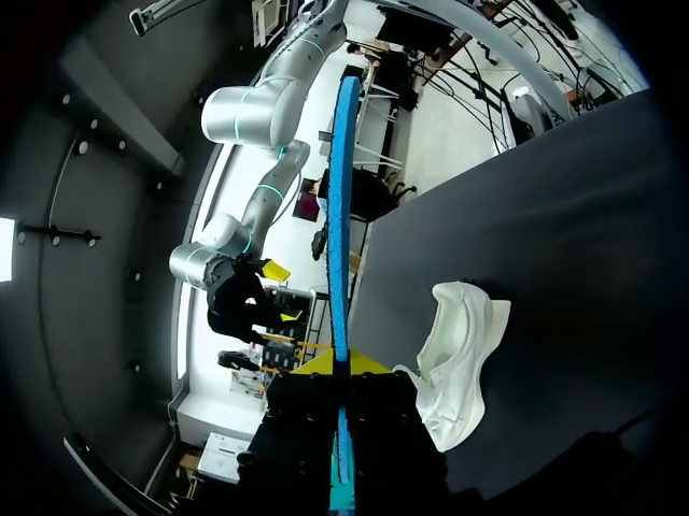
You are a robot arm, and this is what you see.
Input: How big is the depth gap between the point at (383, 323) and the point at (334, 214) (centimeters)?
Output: 61.5 cm
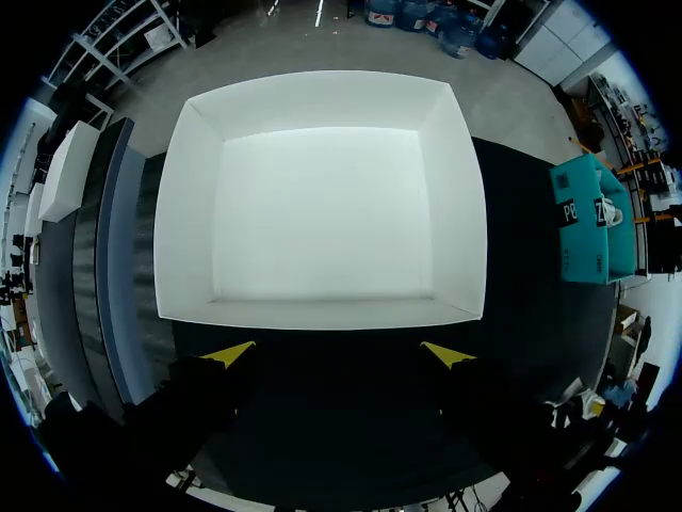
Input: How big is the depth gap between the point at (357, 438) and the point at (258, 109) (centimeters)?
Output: 6.7 cm
